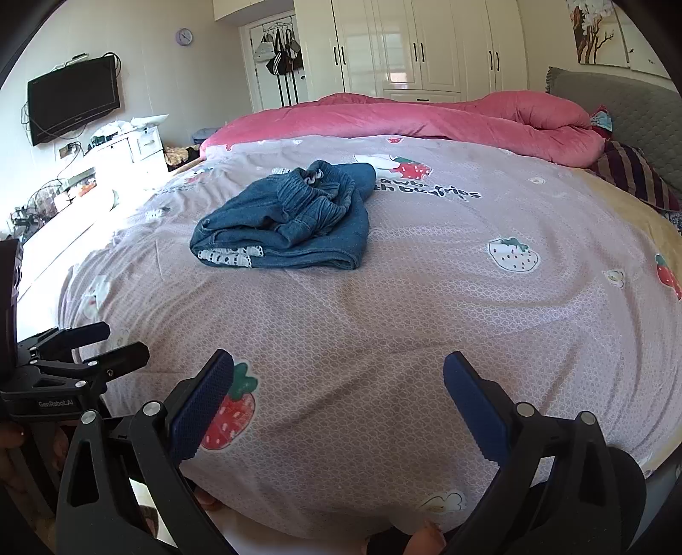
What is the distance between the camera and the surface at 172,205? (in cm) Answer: 46.2
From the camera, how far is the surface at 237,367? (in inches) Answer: 6.3
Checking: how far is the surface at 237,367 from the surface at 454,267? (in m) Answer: 0.182
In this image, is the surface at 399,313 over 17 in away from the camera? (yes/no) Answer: No.
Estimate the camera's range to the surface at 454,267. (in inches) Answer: 7.9
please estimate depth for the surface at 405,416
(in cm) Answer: 12.5
